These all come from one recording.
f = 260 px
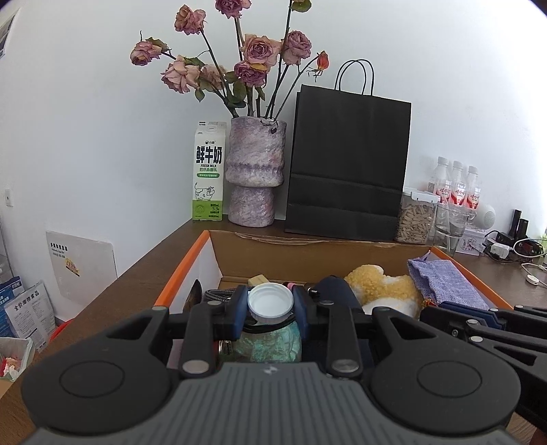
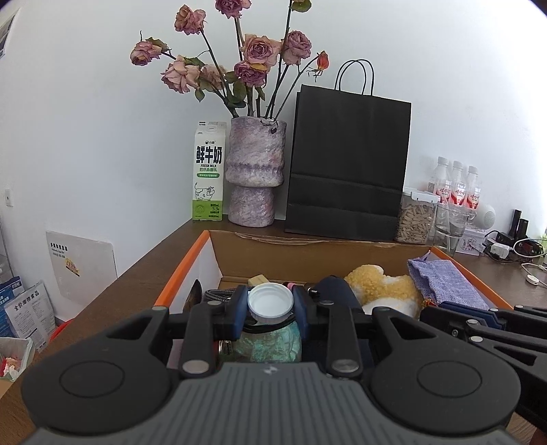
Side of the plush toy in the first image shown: right.
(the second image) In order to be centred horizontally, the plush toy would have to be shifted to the left.
